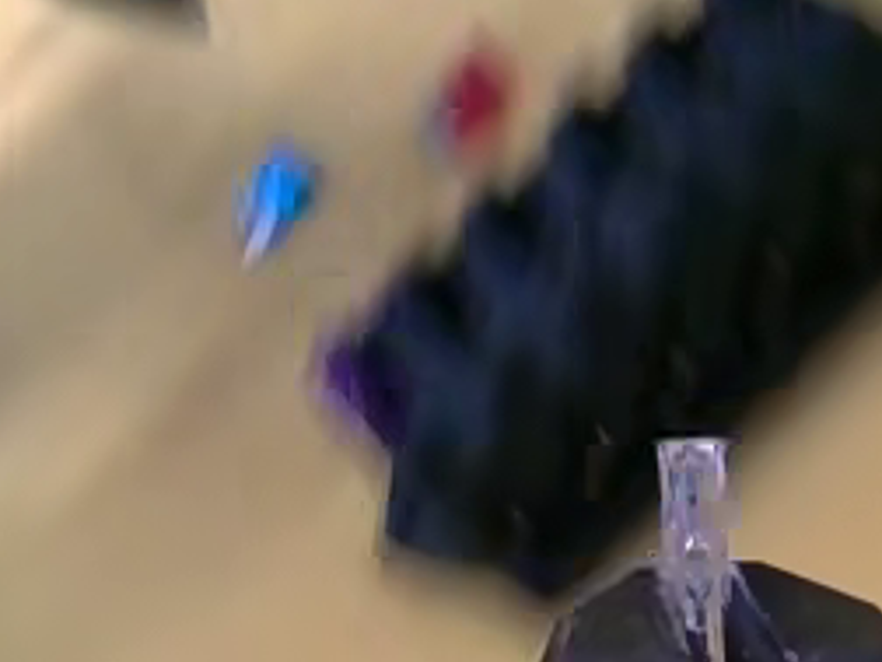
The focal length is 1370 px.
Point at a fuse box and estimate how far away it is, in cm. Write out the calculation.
Location: (663, 257)
Edge pixels: (542, 154), (770, 391)
Size in pixels = sqrt((770 - 542)**2 + (391 - 154)**2) = 329 px
Actual size ~ 5.1 cm
Distance from the camera = focal length * actual size / size in pixels = 1370 * 5.1 / 329 = 21.2 cm
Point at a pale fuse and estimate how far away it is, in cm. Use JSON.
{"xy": [694, 506], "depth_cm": 10.0}
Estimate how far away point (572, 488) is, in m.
0.20
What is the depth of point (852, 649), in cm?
7.8
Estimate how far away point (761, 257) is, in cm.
19.8
